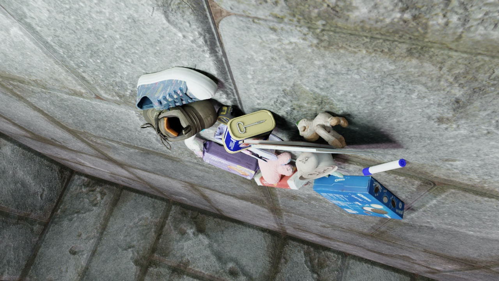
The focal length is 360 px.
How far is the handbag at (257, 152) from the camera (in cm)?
97.0
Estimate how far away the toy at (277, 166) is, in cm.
105.0
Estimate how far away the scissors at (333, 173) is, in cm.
104.1
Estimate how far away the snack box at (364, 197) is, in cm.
113.5
